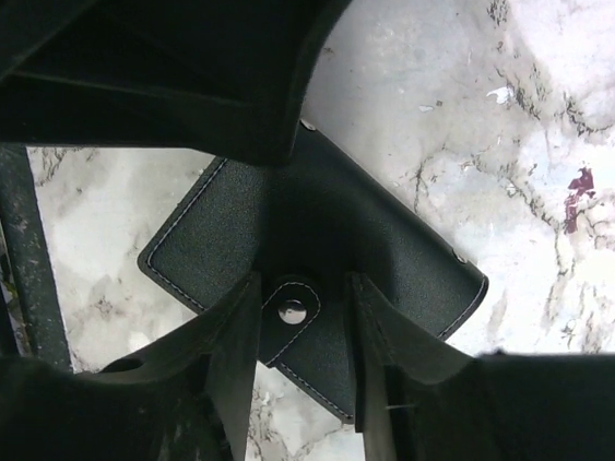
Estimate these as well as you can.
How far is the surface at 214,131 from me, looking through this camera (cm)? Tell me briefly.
About 10 centimeters.
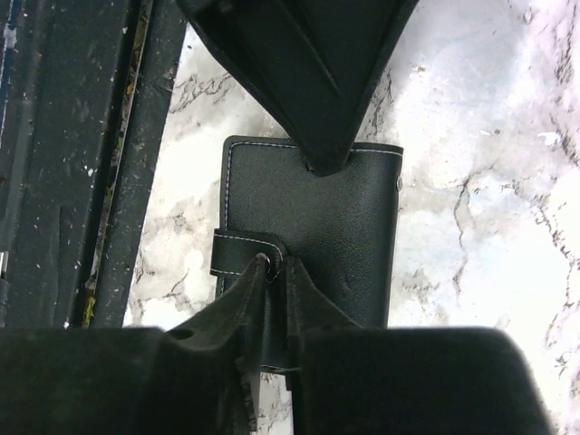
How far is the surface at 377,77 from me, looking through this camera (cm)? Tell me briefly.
About 11 centimeters.
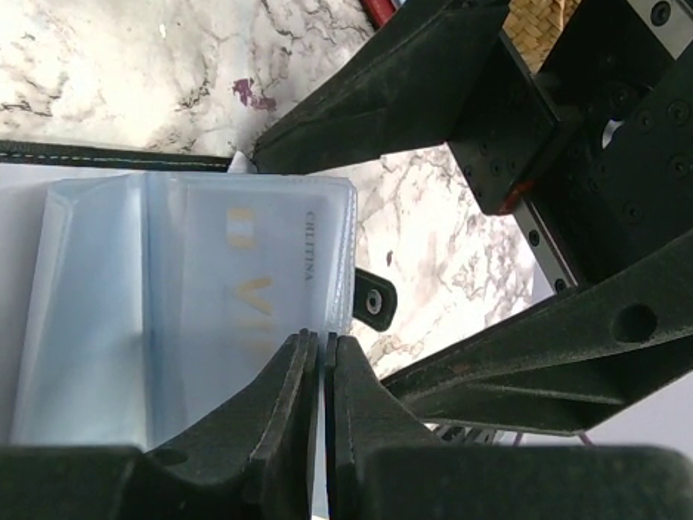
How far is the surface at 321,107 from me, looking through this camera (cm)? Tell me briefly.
About 19 centimeters.
